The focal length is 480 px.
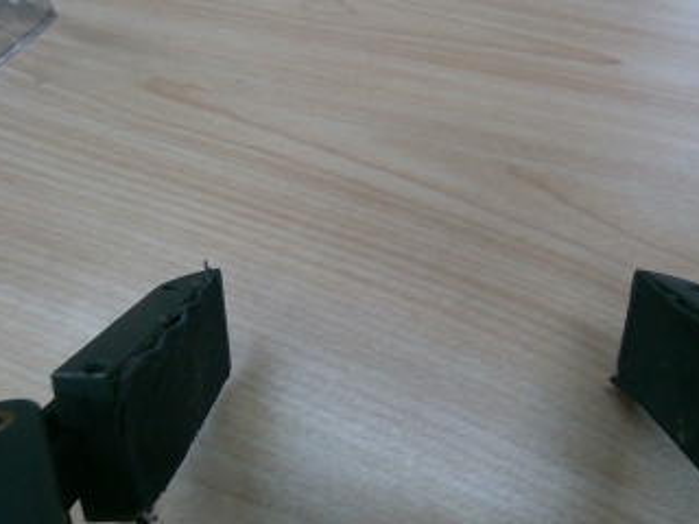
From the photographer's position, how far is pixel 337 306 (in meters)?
0.112

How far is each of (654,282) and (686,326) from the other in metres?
0.010

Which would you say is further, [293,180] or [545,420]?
[293,180]

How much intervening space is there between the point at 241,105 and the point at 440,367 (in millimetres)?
100

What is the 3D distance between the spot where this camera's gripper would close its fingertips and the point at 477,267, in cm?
1.6

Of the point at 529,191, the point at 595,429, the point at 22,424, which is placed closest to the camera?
the point at 22,424

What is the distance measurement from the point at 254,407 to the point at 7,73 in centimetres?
14.5

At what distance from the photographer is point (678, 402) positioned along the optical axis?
7.0cm

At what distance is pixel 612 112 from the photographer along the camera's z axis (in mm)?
138

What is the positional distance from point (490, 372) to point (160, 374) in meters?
0.067

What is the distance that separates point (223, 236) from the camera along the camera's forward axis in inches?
4.91

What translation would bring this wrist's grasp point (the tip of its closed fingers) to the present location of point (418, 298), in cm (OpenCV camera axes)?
(-0.1, 0.2, 0.1)

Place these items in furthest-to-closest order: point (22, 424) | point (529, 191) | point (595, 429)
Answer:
point (529, 191) → point (595, 429) → point (22, 424)

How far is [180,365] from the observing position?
7.3 centimetres

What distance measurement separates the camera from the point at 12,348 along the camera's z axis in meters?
0.113

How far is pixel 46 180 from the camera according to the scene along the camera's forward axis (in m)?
0.139

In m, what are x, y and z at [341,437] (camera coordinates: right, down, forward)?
(-0.001, 0.036, 0.098)

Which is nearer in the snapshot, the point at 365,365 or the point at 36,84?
the point at 365,365

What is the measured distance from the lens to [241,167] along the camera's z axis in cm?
13.7

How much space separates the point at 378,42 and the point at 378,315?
10.1 centimetres

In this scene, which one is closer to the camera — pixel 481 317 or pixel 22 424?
pixel 22 424

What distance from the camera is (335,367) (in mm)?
105

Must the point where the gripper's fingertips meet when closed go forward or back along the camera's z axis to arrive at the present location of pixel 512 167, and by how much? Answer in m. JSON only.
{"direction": "forward", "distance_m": 0.019}

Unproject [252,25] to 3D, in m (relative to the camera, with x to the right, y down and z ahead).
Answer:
(-0.034, -0.084, 0.170)

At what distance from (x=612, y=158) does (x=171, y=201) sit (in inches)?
4.86

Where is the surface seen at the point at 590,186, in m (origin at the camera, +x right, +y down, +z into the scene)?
(0.066, -0.021, 0.125)

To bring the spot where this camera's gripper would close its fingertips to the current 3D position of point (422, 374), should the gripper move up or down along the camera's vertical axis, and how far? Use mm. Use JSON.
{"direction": "down", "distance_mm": 18}
